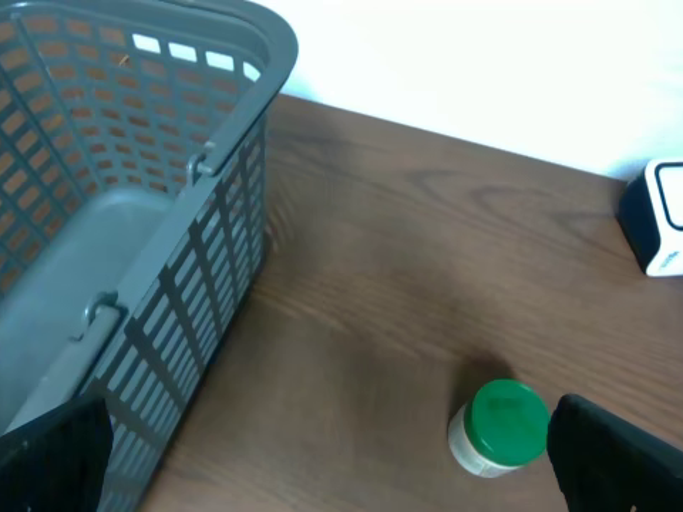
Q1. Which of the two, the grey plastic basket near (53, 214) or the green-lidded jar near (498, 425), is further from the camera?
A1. the grey plastic basket

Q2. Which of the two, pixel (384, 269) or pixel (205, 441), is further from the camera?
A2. pixel (384, 269)

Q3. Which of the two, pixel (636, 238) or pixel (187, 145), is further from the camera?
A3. pixel (636, 238)

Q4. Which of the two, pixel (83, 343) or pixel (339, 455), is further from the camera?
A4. pixel (339, 455)

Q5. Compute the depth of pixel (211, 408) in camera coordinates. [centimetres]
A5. 45.3 cm

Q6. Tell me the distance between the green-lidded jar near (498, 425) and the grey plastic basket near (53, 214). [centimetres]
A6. 49.8 cm

